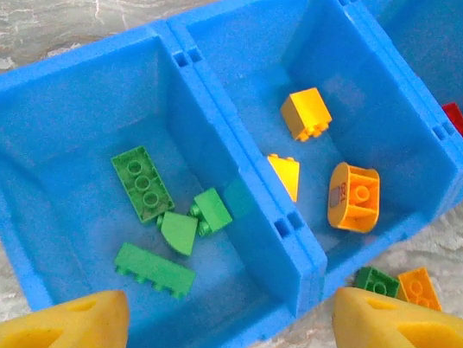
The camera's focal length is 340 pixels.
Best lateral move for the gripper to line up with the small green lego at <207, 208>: left.
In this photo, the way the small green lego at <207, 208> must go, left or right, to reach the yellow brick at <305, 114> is right.
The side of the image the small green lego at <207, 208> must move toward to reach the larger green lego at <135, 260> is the left.
